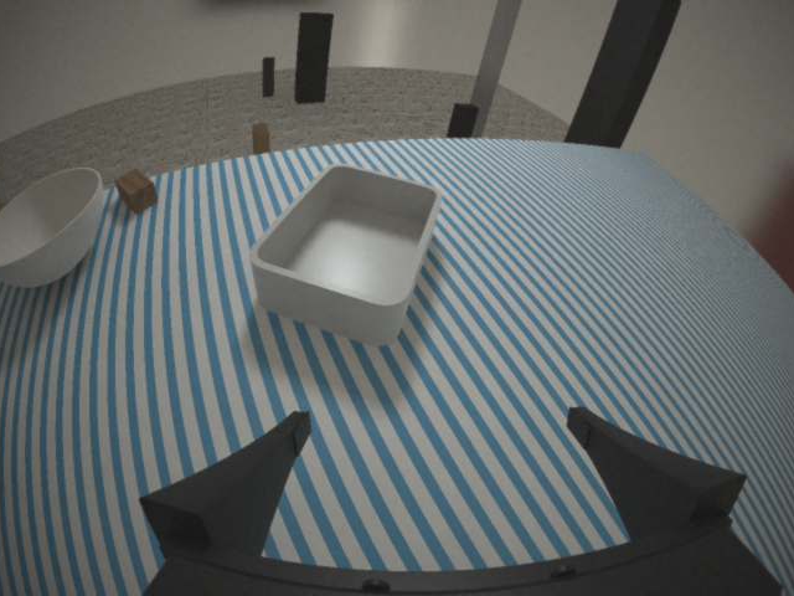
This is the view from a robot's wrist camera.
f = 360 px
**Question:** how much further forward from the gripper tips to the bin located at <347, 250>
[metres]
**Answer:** Estimated 0.272 metres.

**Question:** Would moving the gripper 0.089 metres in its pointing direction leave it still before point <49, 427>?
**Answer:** no

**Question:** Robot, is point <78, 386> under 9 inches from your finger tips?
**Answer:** no

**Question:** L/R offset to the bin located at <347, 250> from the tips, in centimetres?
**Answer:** Roughly 8.4 centimetres left for the bin located at <347, 250>.

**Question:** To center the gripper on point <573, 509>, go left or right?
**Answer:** From what I can see, right.

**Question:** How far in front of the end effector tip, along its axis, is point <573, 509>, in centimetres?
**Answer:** 8.7 centimetres or so.

